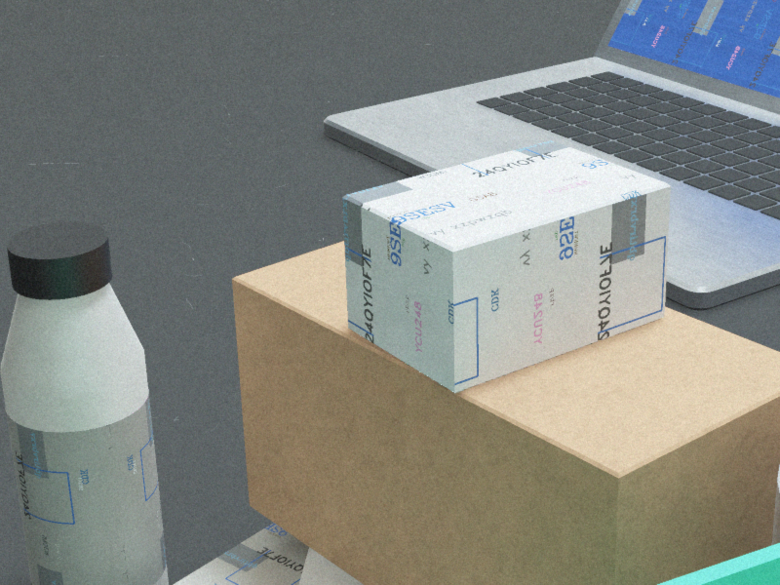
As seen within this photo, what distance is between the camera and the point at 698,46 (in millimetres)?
1005

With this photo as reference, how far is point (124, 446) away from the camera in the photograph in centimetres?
47.0

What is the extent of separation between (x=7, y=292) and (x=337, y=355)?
35.8 centimetres

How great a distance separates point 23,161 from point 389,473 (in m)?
0.563

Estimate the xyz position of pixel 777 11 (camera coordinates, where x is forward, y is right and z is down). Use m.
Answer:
(0.966, 0.245, -0.178)

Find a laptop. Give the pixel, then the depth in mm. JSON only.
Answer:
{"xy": [638, 114], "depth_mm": 945}

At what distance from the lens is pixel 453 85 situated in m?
1.061

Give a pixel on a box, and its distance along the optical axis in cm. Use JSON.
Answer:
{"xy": [505, 261], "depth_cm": 39.6}

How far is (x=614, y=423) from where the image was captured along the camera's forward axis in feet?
1.263

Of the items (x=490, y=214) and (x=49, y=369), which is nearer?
(x=490, y=214)

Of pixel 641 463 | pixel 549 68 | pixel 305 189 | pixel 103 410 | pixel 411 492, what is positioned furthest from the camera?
pixel 549 68

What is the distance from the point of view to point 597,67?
1.047 metres

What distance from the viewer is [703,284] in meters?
0.710

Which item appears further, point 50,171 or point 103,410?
point 50,171

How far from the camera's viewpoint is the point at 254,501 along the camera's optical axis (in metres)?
0.508

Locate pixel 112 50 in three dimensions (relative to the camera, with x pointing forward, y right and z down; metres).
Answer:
(1.175, -0.213, -0.186)

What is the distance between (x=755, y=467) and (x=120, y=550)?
20.1 cm

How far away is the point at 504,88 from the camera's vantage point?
1.009 metres

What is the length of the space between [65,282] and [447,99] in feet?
1.868
